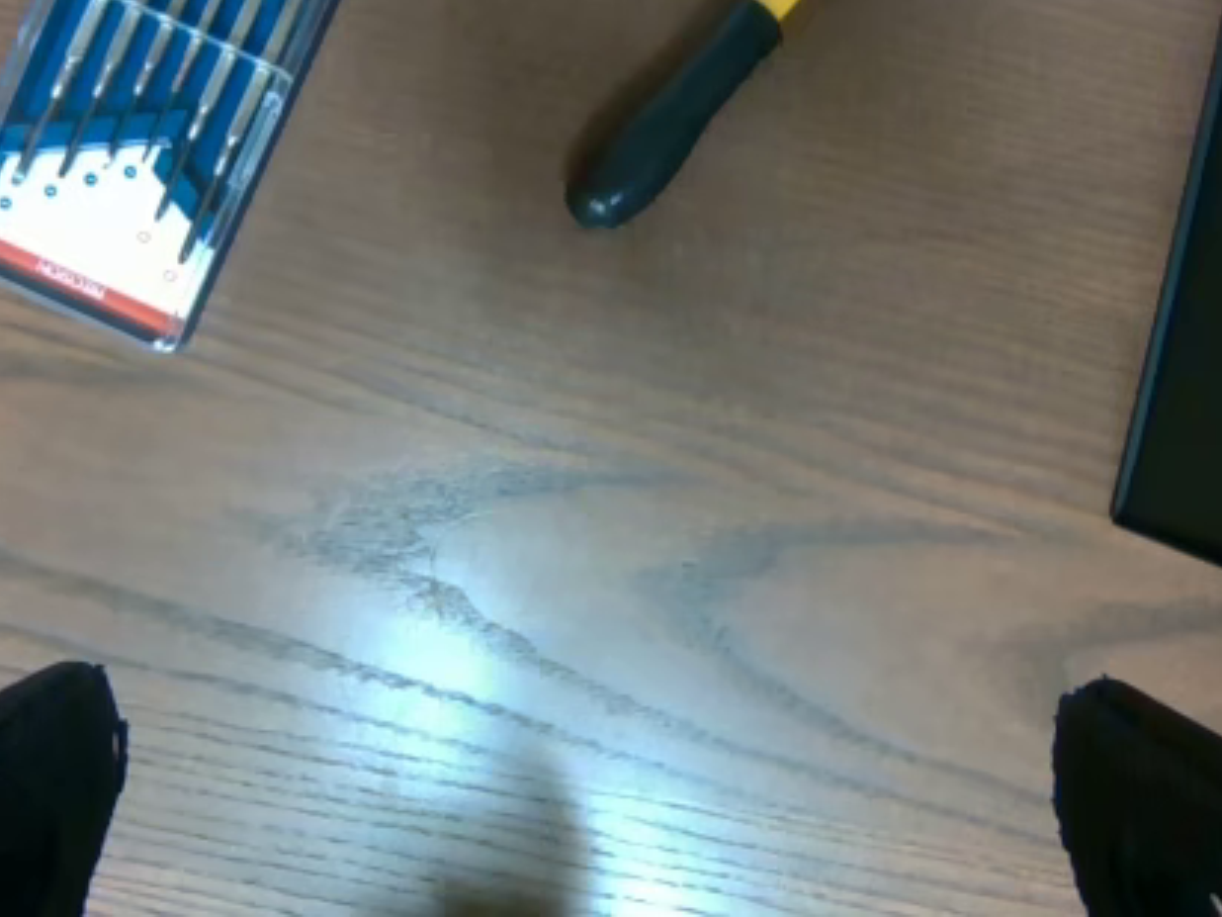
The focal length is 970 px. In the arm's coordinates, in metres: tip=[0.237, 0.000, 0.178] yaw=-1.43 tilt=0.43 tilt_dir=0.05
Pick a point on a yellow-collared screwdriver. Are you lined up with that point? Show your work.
Yellow-collared screwdriver: at (630, 173)
Going straight down, the gripper lands at: (563, 477)
Error right in the picture ~ 0.017 m
Error up in the picture ~ 0.085 m
Picture right, in the arm's axes = (cos(yaw), sin(yaw)) = (cos(-1.43), sin(-1.43)) = (0.140, -0.990)
Picture up, in the arm's axes = (-sin(yaw), cos(yaw)) = (0.990, 0.140)
Move = error right * picture right + error up * picture up = 0.017 * (0.140, -0.990) + 0.085 * (0.990, 0.140) = (0.087, -0.005) m
Target = tip + move = (0.237, 0.000) + (0.087, -0.005) = (0.324, -0.005) m
Distance to move = sqrt(0.087**2 + (-0.005)**2) = 0.087 m
Lined up (within 0.02 m)? 0.087 >= 0.02, so no
